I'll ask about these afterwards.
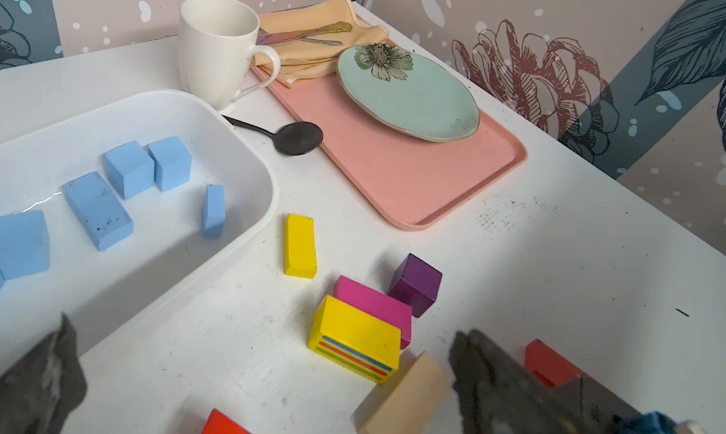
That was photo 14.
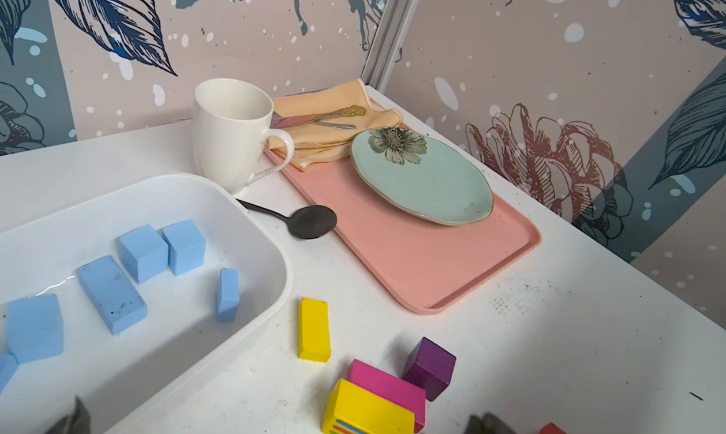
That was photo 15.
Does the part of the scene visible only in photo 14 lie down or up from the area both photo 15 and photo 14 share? Down
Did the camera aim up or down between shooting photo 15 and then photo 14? Down
